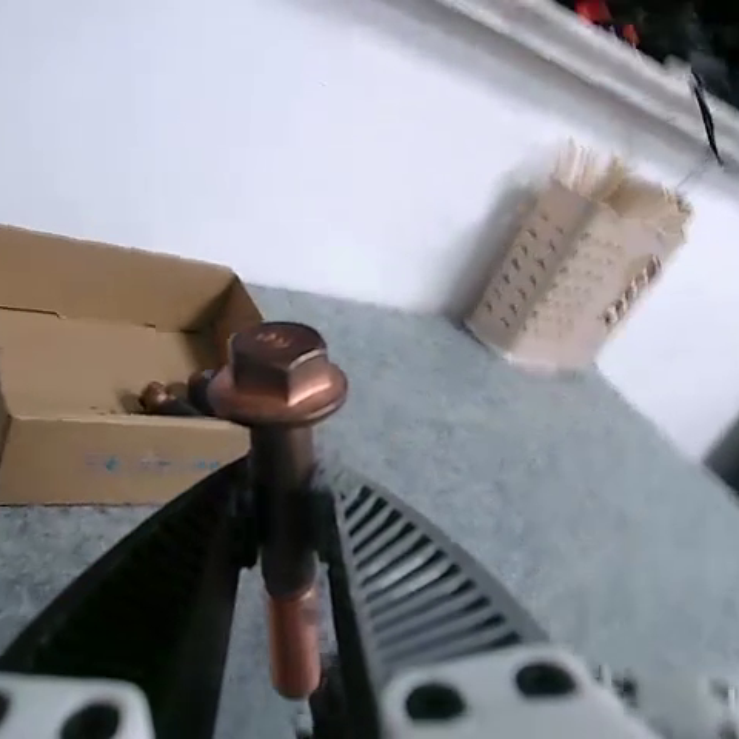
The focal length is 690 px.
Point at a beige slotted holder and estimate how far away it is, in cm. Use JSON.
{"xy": [599, 234], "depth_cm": 61.8}
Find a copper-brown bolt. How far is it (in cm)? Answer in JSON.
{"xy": [280, 385], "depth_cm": 11.1}
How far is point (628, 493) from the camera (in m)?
0.550
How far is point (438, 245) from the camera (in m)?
0.632
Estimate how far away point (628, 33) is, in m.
0.614
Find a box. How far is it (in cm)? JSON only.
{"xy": [79, 322], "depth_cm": 41.6}
